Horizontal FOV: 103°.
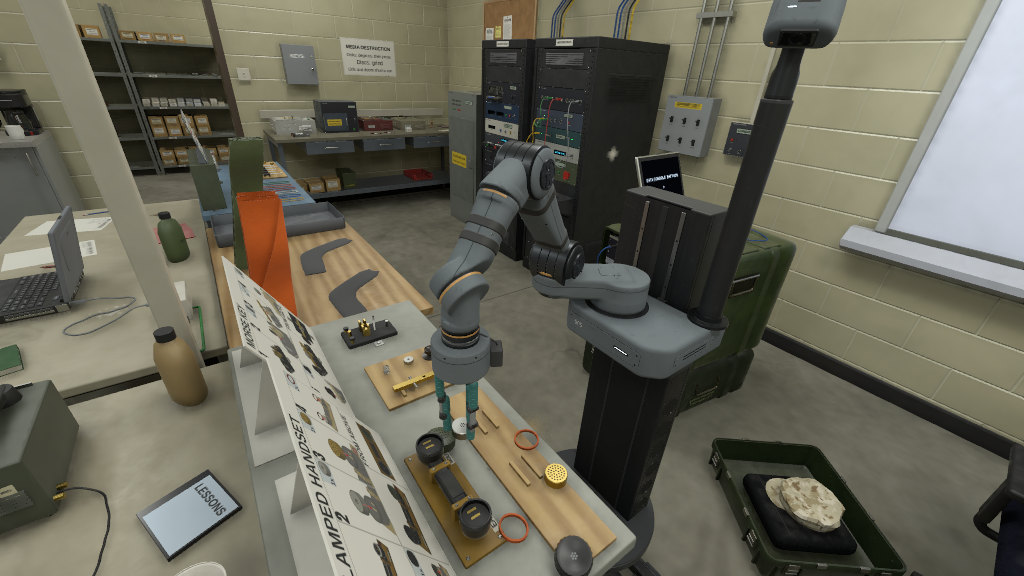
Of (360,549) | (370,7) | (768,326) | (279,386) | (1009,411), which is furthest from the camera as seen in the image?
(370,7)

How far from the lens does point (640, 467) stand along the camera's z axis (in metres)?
1.234

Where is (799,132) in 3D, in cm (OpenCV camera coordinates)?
(163.8, -88.6, 234.0)

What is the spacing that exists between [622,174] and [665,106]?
55.4cm

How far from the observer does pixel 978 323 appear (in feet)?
6.385

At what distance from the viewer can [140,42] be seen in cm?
515.2

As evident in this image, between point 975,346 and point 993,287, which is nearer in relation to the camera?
point 993,287

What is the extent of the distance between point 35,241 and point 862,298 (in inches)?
163.47

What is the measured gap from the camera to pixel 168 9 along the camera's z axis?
18.000ft

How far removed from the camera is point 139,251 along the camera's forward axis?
1002mm

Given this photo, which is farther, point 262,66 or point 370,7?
point 370,7

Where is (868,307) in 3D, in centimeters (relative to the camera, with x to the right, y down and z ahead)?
(197.6, 10.8, 227.6)

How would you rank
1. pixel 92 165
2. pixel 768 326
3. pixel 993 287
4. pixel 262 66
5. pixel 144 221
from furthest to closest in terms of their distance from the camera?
1. pixel 262 66
2. pixel 768 326
3. pixel 993 287
4. pixel 144 221
5. pixel 92 165

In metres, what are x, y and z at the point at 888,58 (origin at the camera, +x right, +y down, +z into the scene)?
(1.812, -1.105, 1.976)

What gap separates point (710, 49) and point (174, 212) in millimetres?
3351

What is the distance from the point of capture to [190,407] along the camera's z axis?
103.9 cm

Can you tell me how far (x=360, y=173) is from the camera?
5087 mm

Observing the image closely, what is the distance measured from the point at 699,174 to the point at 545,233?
8.211 feet

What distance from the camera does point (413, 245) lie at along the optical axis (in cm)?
396.0

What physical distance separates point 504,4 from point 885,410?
4.435 m

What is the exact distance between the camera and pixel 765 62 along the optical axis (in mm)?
2392

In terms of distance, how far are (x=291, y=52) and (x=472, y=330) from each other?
4757 millimetres

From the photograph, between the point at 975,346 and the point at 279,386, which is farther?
the point at 975,346
